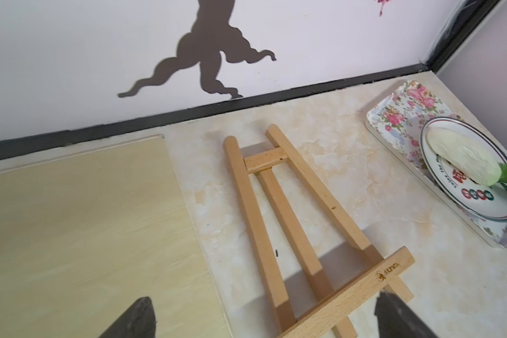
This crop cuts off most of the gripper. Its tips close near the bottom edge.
Determine whether the easel or the plywood board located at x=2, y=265 is closer to the gripper's fingertip. Tell me briefly.
The easel is closer.
